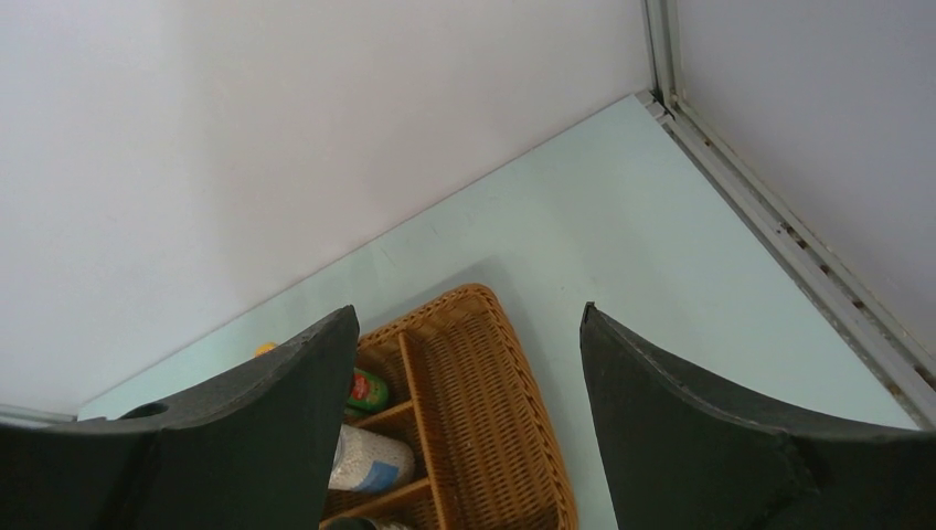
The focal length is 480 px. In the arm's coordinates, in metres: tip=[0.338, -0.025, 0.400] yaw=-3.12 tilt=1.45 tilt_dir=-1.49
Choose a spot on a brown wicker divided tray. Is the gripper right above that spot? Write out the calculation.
Brown wicker divided tray: pixel (466, 413)
Where the gripper would land: (641, 472)
Error right in the picture ≈ -0.180 m
Error up in the picture ≈ 0.073 m
Picture right, in the arm's axes = (cos(yaw), sin(yaw)) = (cos(-3.12), sin(-3.12)) = (-1.000, -0.022)
Picture up, in the arm's axes = (-sin(yaw), cos(yaw)) = (0.022, -1.000)
Move = error right × picture right + error up × picture up = -0.180 × (-1.000, -0.022) + 0.073 × (0.022, -1.000) = (0.182, -0.069) m
Goal = tip + move = (0.338, -0.025) + (0.182, -0.069) = (0.520, -0.094) m
Length of the move = √(0.182² + (-0.069)²) = 0.195 m
Lined up (within 0.02 m)? 0.195 ≥ 0.02, so no
